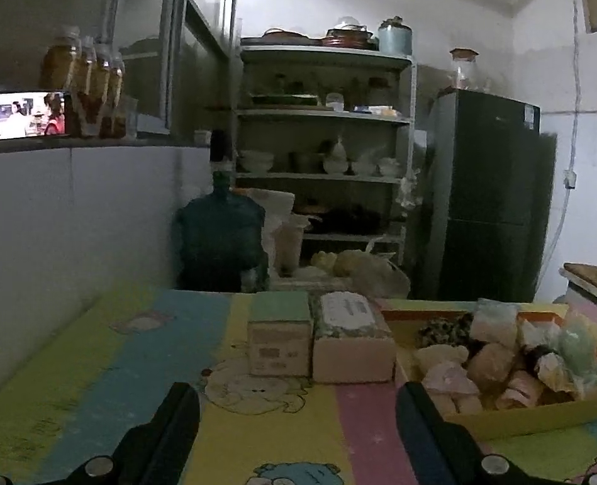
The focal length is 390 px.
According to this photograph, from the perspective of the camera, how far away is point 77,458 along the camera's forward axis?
0.24 m

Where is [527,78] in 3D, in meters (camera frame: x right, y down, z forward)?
(1.561, -1.185, 2.159)

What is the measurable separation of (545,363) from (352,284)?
906 mm

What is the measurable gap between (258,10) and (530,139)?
1845mm

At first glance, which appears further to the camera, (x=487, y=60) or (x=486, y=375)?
(x=487, y=60)

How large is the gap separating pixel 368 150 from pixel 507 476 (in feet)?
7.61

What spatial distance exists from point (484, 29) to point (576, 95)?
3.000ft

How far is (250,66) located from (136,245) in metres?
1.81

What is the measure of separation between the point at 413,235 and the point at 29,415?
7.459ft

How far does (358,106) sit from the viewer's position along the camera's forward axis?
90.75 inches

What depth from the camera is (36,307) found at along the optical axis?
431 millimetres

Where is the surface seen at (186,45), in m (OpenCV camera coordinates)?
(-0.475, -0.861, 1.464)

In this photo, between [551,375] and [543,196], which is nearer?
[551,375]

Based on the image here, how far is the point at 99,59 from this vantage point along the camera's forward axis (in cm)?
56.6

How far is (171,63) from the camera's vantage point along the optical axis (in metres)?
1.23

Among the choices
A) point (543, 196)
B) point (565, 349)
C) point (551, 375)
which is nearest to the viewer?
point (551, 375)

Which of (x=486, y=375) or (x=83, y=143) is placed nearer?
(x=486, y=375)

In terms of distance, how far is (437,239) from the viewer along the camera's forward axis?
6.906 ft

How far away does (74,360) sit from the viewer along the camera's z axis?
1.307ft

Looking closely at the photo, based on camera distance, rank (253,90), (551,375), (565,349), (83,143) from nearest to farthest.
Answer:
(551,375) < (565,349) < (83,143) < (253,90)

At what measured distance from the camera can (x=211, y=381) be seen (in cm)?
37.9

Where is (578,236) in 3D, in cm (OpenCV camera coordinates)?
(155.3, -8.0, 174.0)

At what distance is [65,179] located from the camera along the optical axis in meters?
0.51
